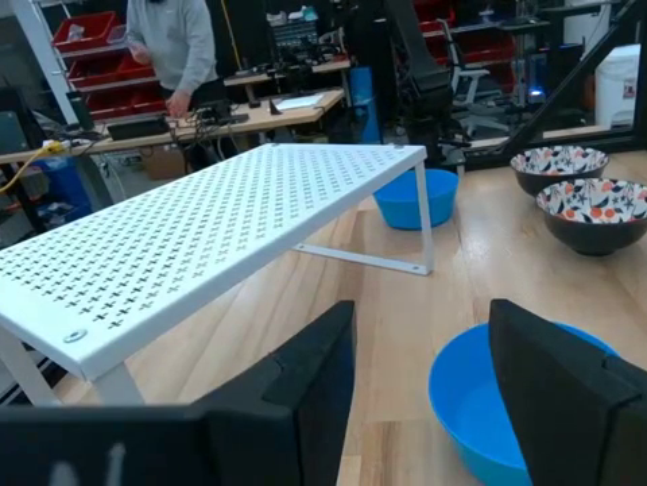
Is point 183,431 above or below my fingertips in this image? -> Below.
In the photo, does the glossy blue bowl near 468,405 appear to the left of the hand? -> No.
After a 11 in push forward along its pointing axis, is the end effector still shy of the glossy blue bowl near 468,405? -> No.
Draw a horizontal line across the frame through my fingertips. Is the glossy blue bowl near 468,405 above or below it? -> Below.
